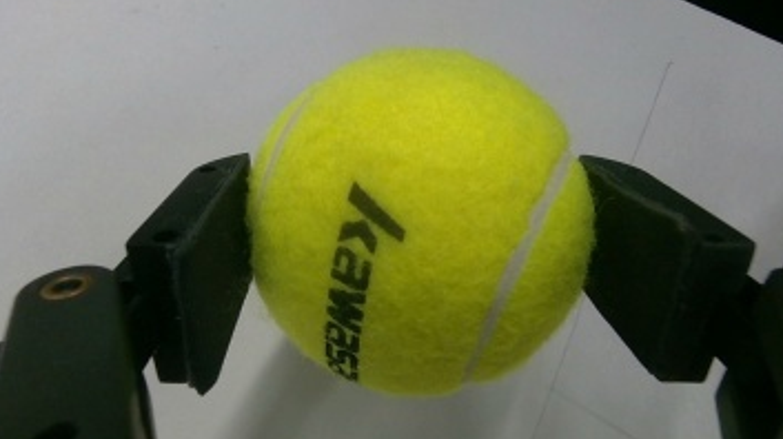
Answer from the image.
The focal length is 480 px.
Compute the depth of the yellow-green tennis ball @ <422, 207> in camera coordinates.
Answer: About 75 millimeters.
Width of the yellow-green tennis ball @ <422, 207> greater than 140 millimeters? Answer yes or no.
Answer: no
